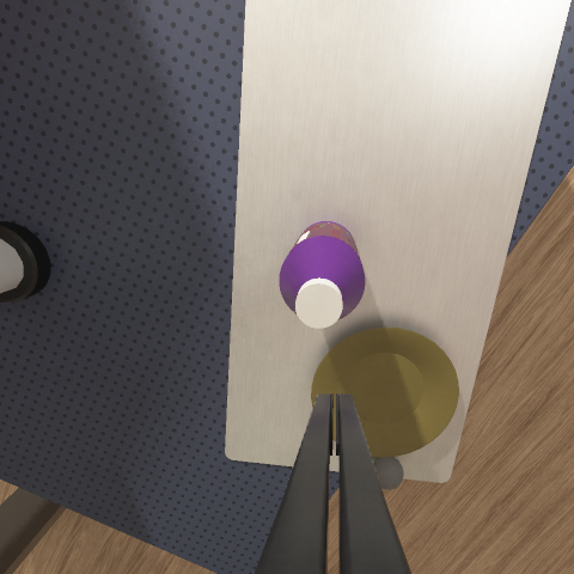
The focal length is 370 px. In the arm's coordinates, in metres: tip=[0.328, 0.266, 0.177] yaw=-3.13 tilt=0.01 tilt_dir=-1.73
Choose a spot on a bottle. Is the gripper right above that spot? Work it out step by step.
Bottle: pixel (325, 266)
Spot straight below the gripper: (335, 305)
Error right in the image ~ -0.007 m
Error up in the image ~ 0.018 m
Image right, in the arm's axes = (cos(yaw), sin(yaw)) = (cos(-3.13), sin(-3.13)) = (-1.000, -0.012)
Image up, in the arm's axes = (-sin(yaw), cos(yaw)) = (0.012, -1.000)
Move = error right * image right + error up * image up = -0.007 * (-1.000, -0.012) + 0.018 * (0.012, -1.000) = (0.007, -0.018) m
Target = tip + move = (0.328, 0.266) + (0.007, -0.018) = (0.335, 0.248) m
Distance to move = sqrt(0.007**2 + (-0.018)**2) = 0.019 m
Lined up (within 0.02 m)? 0.019 < 0.02, so yes
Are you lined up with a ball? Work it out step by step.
Ball: pixel (389, 472)
Spot straight below the gripper: (335, 305)
Error right in the image ~ 0.070 m
Error up in the image ~ -0.268 m
Image right, in the arm's axes = (cos(yaw), sin(yaw)) = (cos(-3.13), sin(-3.13)) = (-1.000, -0.012)
Image up, in the arm's axes = (-sin(yaw), cos(yaw)) = (0.012, -1.000)
Move = error right * image right + error up * image up = 0.070 * (-1.000, -0.012) + (-0.268) * (0.012, -1.000) = (-0.073, 0.267) m
Target = tip + move = (0.328, 0.266) + (-0.073, 0.267) = (0.255, 0.533) m
Distance to move = sqrt((-0.073)**2 + 0.267**2) = 0.277 m
Lined up (within 0.02 m)? 0.277 >= 0.02, so no
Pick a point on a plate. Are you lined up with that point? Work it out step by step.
Plate: pixel (391, 388)
Spot straight below the gripper: (335, 305)
Error right in the image ~ 0.072 m
Error up in the image ~ -0.170 m
Image right, in the arm's axes = (cos(yaw), sin(yaw)) = (cos(-3.13), sin(-3.13)) = (-1.000, -0.012)
Image up, in the arm's axes = (-sin(yaw), cos(yaw)) = (0.012, -1.000)
Move = error right * image right + error up * image up = 0.072 * (-1.000, -0.012) + (-0.170) * (0.012, -1.000) = (-0.074, 0.169) m
Target = tip + move = (0.328, 0.266) + (-0.074, 0.169) = (0.254, 0.435) m
Distance to move = sqrt((-0.074)**2 + 0.169**2) = 0.184 m
Lined up (within 0.02 m)? 0.184 >= 0.02, so no
